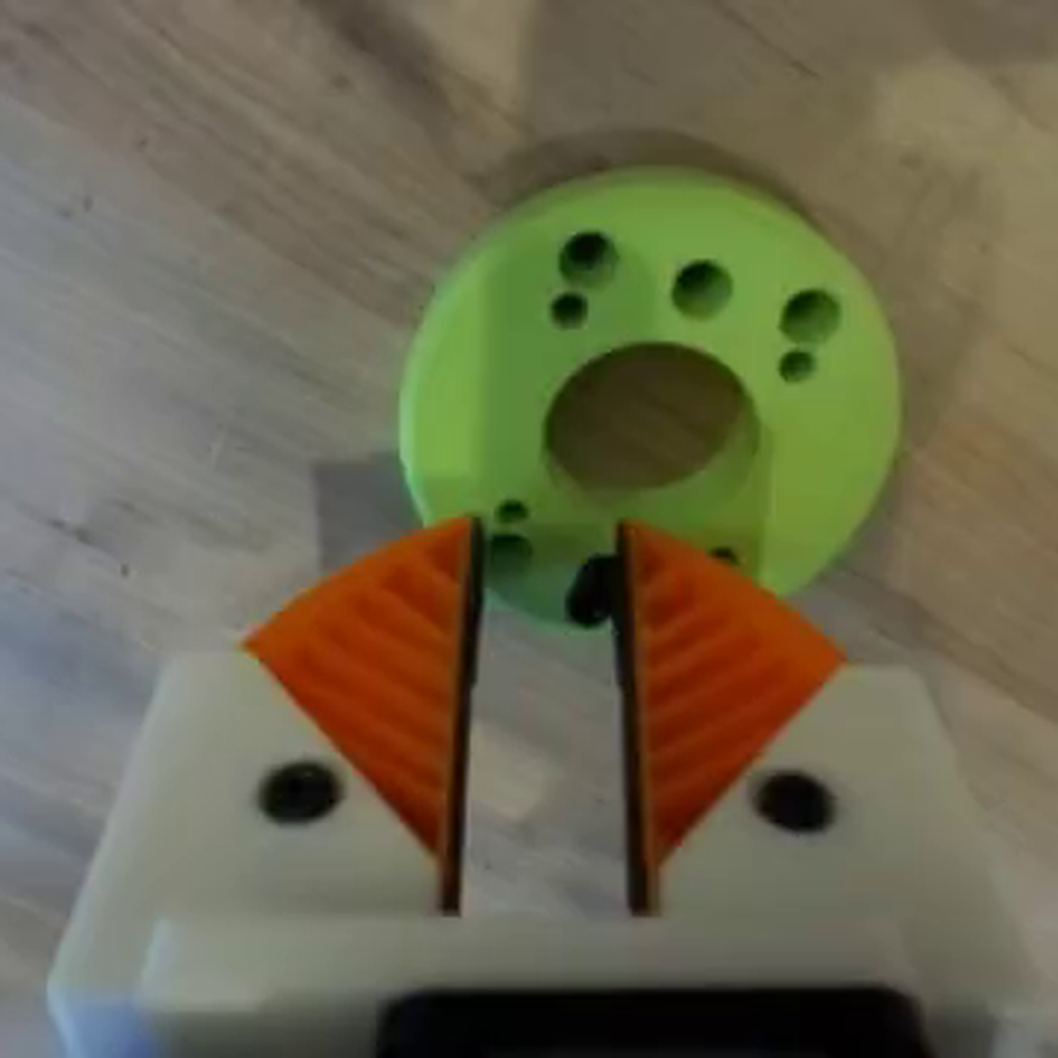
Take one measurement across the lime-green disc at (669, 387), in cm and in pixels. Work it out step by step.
True size ≈ 9.5 cm
Endpoints: (399, 431), (895, 351)
Size in pixels = √((895 - 399)² + (431 - 351)²) = 502 px
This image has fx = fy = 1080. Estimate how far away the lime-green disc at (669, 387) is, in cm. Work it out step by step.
Depth = focal length · true size / size in pixels = 1080 · 9.5 / 502 = 20.4 cm
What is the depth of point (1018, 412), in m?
0.209
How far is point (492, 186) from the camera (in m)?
0.187
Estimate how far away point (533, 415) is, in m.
0.206
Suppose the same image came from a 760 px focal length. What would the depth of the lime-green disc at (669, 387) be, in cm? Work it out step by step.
Depth = focal length · true size / size in pixels = 760 · 9.5 / 502 = 14.4 cm
